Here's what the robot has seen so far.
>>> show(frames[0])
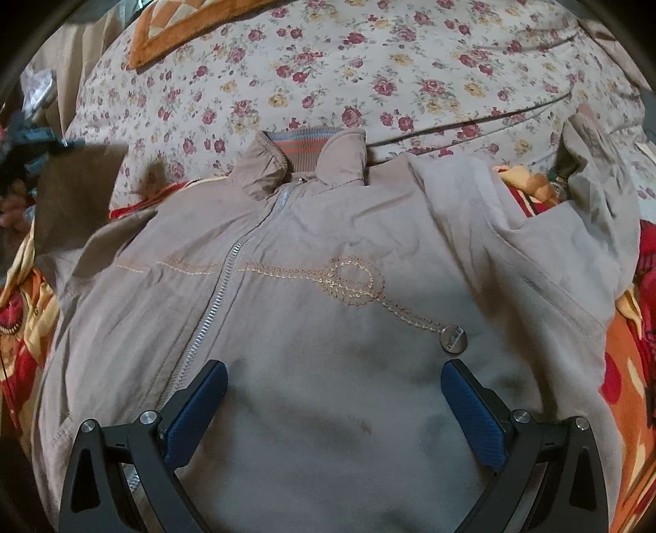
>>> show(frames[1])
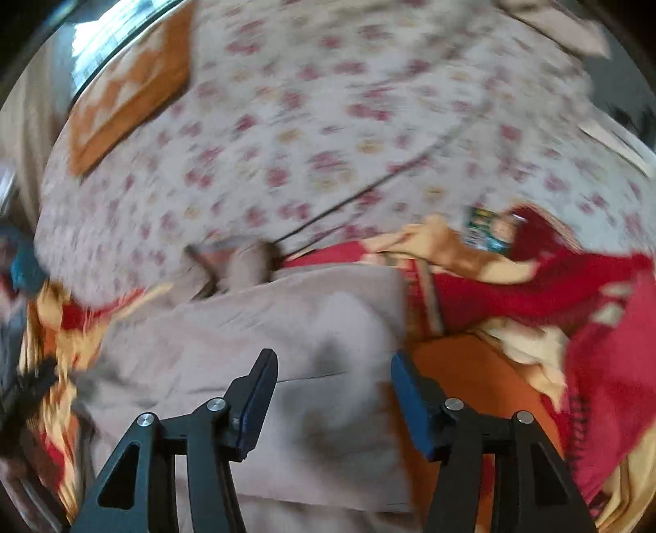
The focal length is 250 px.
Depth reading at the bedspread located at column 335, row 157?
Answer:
27.9 centimeters.
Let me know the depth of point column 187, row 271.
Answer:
31.4 centimeters.
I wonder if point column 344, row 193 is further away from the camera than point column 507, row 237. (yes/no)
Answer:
Yes.
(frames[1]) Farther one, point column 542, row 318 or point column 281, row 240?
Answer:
Point column 281, row 240.
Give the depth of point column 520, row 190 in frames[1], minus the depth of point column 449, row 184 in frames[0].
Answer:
8.8 centimeters.
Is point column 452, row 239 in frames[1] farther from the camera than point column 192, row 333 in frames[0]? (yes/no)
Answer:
Yes.
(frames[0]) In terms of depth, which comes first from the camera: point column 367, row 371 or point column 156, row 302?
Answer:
Point column 367, row 371.
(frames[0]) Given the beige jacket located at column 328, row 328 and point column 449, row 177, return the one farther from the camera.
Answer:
Point column 449, row 177.
